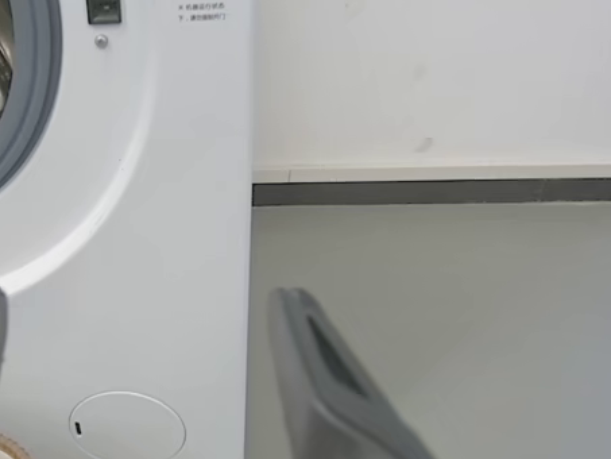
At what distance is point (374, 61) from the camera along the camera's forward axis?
42.12 inches

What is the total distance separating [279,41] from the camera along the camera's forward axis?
3.390ft

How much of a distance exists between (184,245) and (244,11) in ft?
0.58

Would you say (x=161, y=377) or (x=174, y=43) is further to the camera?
(x=161, y=377)

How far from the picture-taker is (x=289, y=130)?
110.9cm

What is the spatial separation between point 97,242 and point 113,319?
3.11 inches

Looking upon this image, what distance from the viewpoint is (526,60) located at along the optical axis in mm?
1104

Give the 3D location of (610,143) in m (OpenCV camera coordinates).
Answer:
(0.459, -0.131, 1.196)

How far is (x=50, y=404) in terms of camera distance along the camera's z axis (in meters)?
0.59

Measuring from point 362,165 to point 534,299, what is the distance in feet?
1.08

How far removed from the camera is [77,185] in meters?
0.49

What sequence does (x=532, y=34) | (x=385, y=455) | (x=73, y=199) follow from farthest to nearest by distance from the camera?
(x=532, y=34) → (x=73, y=199) → (x=385, y=455)

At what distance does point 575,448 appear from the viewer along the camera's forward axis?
782mm

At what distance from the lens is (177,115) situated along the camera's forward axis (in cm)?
45.0

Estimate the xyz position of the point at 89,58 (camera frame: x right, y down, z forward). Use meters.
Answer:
(-0.146, -0.119, 0.441)

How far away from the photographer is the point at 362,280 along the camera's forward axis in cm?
101.7

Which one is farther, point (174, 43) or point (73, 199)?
point (73, 199)

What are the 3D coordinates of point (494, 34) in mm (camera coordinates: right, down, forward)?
(260, -281, 1077)

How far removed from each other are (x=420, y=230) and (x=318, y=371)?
106.4cm

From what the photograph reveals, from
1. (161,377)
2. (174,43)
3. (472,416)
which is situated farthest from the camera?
(472,416)

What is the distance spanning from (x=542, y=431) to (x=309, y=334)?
772mm

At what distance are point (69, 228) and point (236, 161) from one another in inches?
5.84

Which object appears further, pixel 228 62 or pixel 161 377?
pixel 161 377
